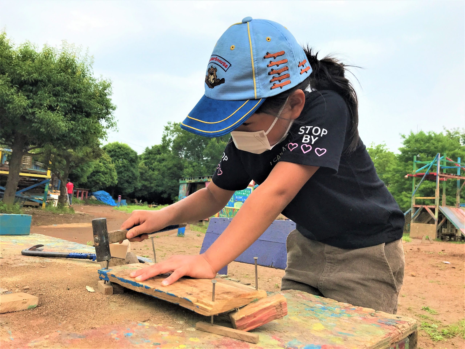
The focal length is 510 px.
Q: So how long's the wood plank at x=188, y=291? [cm] A rough figure will do. Leave out the unit.
A: 29
Q: What's the z-distance of the hammer from the camera? [cm] A rough figure will do. Leave out the unit.
A: 110
Q: Give an estimate of the overall length of the wooden stake at x=228, y=332. [cm] A rough figure will do. Leave out the unit.
A: 10
Q: Estimate the physical length of the blue baseball cap from the picture. [cm] A rough figure will do. Leave out the unit.
A: 25
